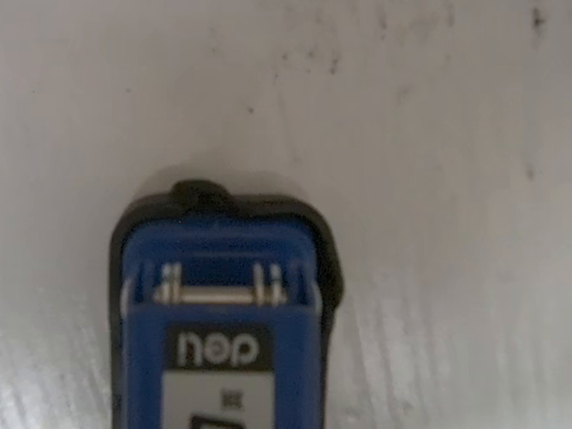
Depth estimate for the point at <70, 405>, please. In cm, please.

10.4

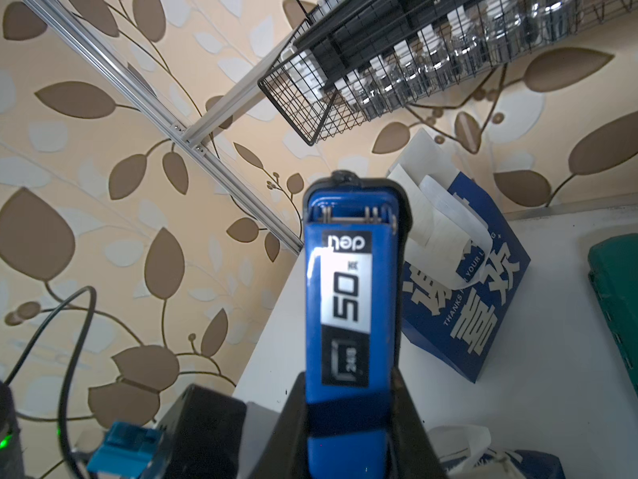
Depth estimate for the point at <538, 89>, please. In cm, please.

32.9

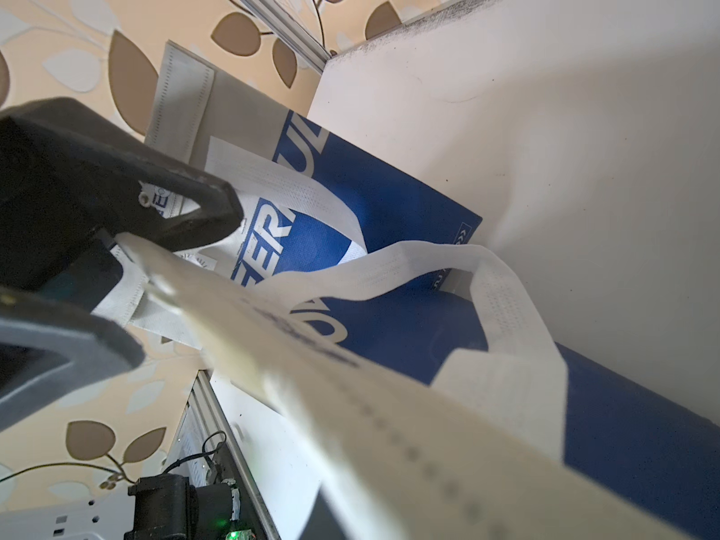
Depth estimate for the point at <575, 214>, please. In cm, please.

24.4

